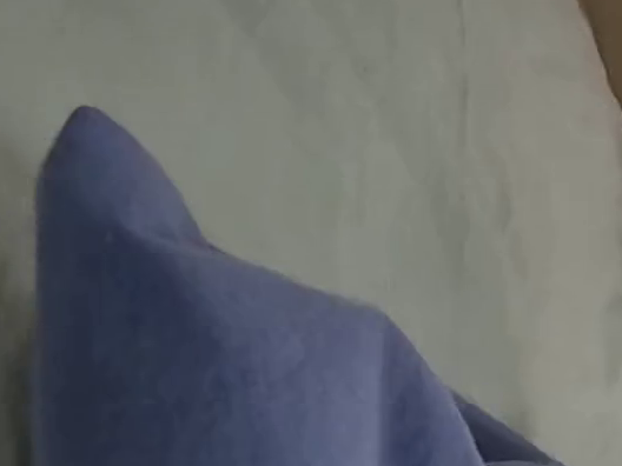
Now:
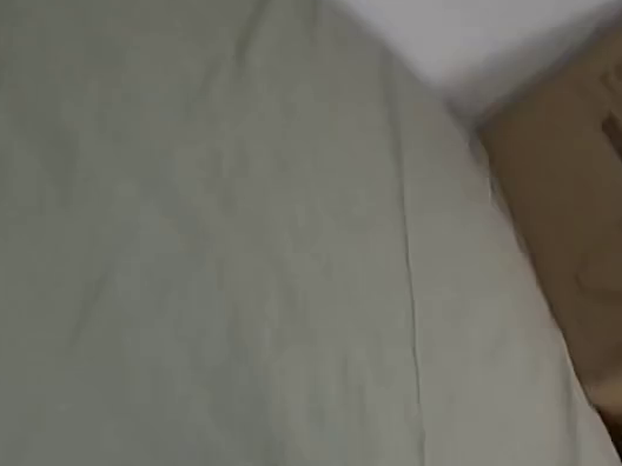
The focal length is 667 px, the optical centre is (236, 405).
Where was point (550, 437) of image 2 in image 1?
[607, 187]
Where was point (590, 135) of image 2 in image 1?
out of view
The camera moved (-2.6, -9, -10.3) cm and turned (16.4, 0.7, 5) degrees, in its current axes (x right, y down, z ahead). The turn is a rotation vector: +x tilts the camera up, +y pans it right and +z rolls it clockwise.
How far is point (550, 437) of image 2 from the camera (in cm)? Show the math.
Same point in image 1: (607, 187)
Lens distortion: too large to triangulate
Depth ≈ 59.7 cm
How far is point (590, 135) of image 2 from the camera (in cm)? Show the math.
Same point in image 1: out of view, so can't triangulate
Depth ≈ 89.7 cm
